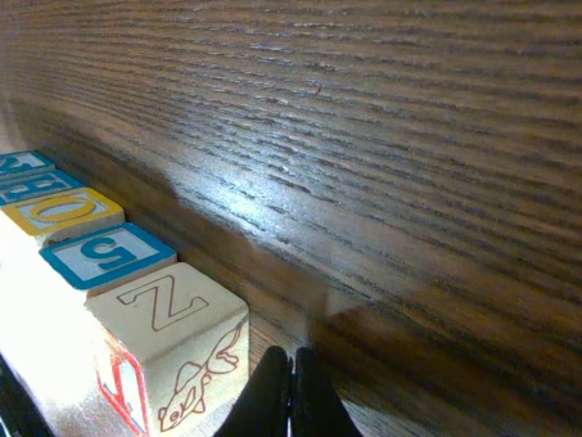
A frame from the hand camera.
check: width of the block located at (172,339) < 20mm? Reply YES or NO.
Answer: NO
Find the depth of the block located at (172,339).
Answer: roughly 92mm
